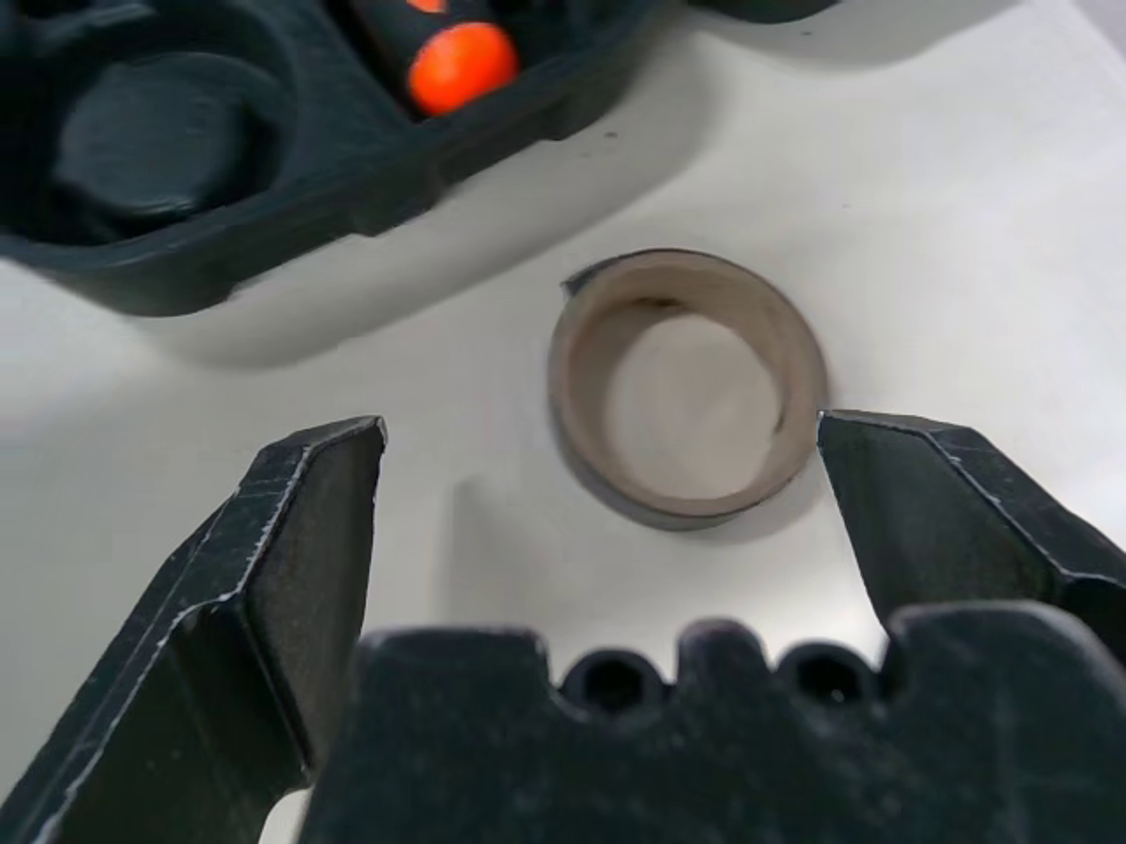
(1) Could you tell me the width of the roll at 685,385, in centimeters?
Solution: 5.6 centimeters
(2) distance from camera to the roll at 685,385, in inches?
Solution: 5.6 inches
